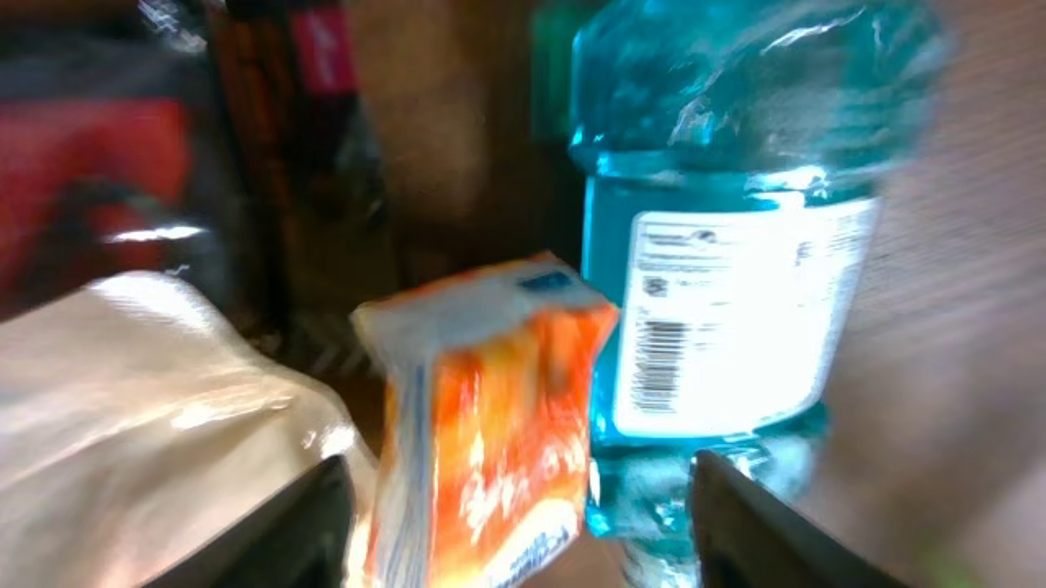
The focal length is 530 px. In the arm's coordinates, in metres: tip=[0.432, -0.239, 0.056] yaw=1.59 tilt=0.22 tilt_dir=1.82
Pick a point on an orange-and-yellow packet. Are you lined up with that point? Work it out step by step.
Orange-and-yellow packet: at (484, 342)
Going straight down, the gripper lands at: (510, 451)
Error right in the picture ~ -0.005 m
Error up in the picture ~ 0.024 m
Picture right, in the arm's axes = (cos(yaw), sin(yaw)) = (cos(1.59), sin(1.59)) = (-0.019, 1.000)
Picture up, in the arm's axes = (-sin(yaw), cos(yaw)) = (-1.000, -0.019)
Move = error right * picture right + error up * picture up = -0.005 * (-0.019, 1.000) + 0.024 * (-1.000, -0.019) = (-0.024, -0.005) m
Goal = tip + move = (0.432, -0.239) + (-0.024, -0.005) = (0.408, -0.244) m
Length of the move = sqrt((-0.024)**2 + (-0.005)**2) = 0.025 m
Lined up (within 0.02 m)? 0.025 >= 0.02, so no
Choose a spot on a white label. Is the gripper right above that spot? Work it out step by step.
White label: at (742, 276)
Going straight down, the gripper lands at: (510, 451)
Error right in the picture ~ 0.055 m
Error up in the picture ~ 0.027 m
Picture right, in the arm's axes = (cos(yaw), sin(yaw)) = (cos(1.59), sin(1.59)) = (-0.019, 1.000)
Picture up, in the arm's axes = (-sin(yaw), cos(yaw)) = (-1.000, -0.019)
Move = error right * picture right + error up * picture up = 0.055 * (-0.019, 1.000) + 0.027 * (-1.000, -0.019) = (-0.028, 0.054) m
Goal = tip + move = (0.432, -0.239) + (-0.028, 0.054) = (0.404, -0.185) m
Length of the move = sqrt((-0.028)**2 + 0.054**2) = 0.061 m
Lined up (within 0.02 m)? 0.061 >= 0.02, so no
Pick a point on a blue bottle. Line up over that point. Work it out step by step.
Blue bottle: at (754, 100)
Going straight down, the gripper lands at: (510, 451)
Error right in the picture ~ 0.051 m
Error up in the picture ~ 0.064 m
Picture right, in the arm's axes = (cos(yaw), sin(yaw)) = (cos(1.59), sin(1.59)) = (-0.019, 1.000)
Picture up, in the arm's axes = (-sin(yaw), cos(yaw)) = (-1.000, -0.019)
Move = error right * picture right + error up * picture up = 0.051 * (-0.019, 1.000) + 0.064 * (-1.000, -0.019) = (-0.065, 0.050) m
Goal = tip + move = (0.432, -0.239) + (-0.065, 0.050) = (0.367, -0.189) m
Length of the move = sqrt((-0.065)**2 + 0.050**2) = 0.082 m
Lined up before moving (within 0.02 m)? 0.082 >= 0.02, so no
